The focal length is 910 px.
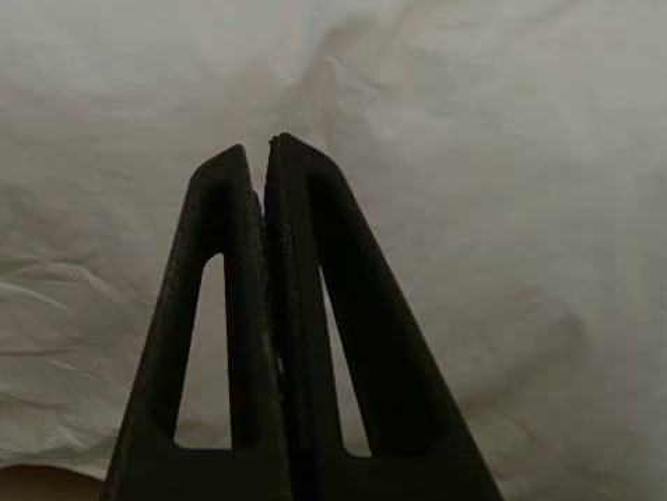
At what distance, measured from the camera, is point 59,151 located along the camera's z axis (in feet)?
1.569

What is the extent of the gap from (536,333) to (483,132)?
11.4 cm

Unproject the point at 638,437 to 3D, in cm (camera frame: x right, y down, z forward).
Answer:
(16.8, 10.5, 55.7)

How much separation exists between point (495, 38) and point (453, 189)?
82 millimetres

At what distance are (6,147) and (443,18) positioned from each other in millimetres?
243

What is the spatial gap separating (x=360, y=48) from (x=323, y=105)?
0.035 metres

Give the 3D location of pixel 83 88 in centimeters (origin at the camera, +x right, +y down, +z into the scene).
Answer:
(-13.3, -8.6, 47.2)

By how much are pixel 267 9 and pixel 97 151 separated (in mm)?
118

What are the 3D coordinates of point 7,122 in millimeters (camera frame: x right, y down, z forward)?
(-175, -69, 473)

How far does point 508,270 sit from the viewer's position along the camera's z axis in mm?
507

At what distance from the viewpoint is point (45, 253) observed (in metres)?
0.509

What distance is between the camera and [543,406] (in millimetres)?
551

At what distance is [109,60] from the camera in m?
0.473

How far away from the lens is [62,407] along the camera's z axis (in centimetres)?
58.9

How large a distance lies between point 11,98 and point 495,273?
274mm

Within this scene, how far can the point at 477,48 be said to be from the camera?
0.493m

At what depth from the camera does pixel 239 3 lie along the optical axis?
0.484m

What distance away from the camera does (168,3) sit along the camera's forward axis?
1.577ft
